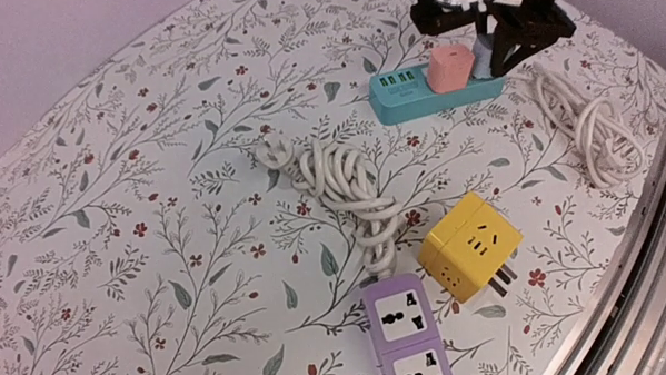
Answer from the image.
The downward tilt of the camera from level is 60 degrees.
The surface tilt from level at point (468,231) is 1 degree.
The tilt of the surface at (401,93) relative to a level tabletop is 5 degrees.
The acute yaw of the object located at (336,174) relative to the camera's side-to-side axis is 47 degrees.
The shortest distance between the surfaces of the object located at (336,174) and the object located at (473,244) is 1.9 cm.
